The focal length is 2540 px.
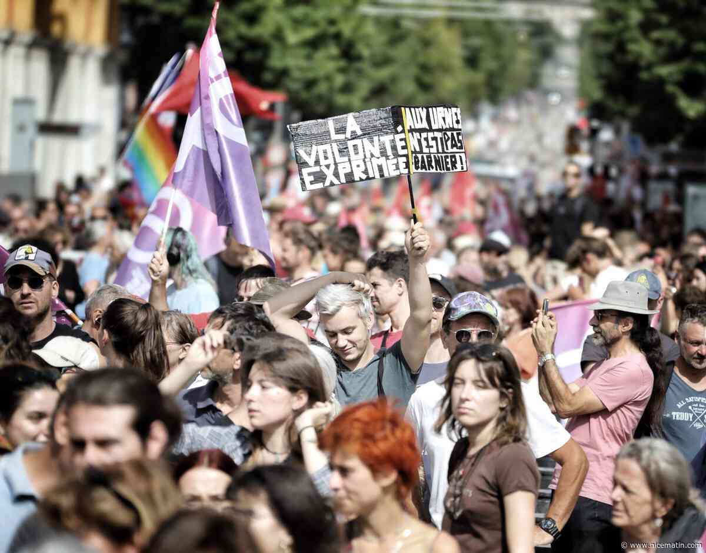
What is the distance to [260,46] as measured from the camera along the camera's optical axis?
6843 cm

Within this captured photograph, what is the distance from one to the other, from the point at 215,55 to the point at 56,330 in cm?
361

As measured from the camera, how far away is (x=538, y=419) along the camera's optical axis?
418 inches

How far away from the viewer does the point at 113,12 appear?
243 ft

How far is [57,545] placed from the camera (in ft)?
20.6

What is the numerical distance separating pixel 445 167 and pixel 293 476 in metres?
5.85

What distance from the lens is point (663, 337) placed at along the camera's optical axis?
1405 centimetres

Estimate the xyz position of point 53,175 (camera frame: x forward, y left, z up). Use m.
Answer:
(69.66, 8.21, 2.77)

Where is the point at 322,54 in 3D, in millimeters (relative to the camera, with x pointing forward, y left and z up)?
(76647, 915, 6707)

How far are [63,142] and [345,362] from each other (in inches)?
2339

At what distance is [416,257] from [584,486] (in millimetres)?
1323

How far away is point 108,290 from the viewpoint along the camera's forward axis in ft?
45.0

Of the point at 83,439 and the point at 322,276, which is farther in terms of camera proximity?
the point at 322,276

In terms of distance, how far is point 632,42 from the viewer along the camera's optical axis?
67.4 m

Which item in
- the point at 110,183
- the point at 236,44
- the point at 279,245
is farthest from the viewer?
the point at 236,44

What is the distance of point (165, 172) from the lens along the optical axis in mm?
23138

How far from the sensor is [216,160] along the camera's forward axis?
1602 cm

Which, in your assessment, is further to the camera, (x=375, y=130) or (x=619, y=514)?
(x=375, y=130)

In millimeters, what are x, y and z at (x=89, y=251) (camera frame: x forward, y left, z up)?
(22947, 2386, 226)

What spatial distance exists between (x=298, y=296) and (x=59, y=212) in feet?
78.6

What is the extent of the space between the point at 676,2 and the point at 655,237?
92.3 feet

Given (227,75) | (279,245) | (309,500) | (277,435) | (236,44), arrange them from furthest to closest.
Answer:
(236,44), (279,245), (227,75), (277,435), (309,500)
